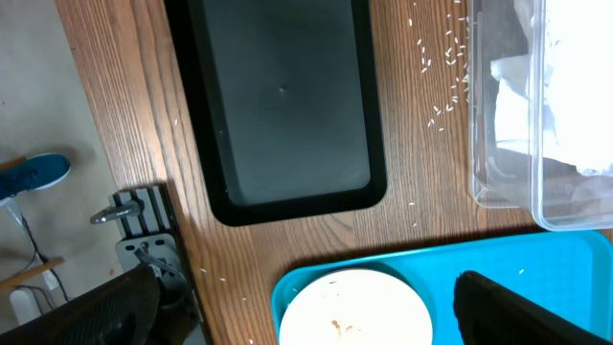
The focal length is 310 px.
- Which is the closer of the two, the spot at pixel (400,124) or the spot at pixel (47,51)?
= spot at pixel (400,124)
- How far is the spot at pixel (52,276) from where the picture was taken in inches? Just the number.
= 50.1
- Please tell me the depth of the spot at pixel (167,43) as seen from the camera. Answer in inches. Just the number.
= 12.9
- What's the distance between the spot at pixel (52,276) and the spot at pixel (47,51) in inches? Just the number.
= 35.0
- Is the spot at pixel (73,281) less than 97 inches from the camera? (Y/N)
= Y.
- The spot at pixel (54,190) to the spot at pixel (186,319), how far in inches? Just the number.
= 47.8
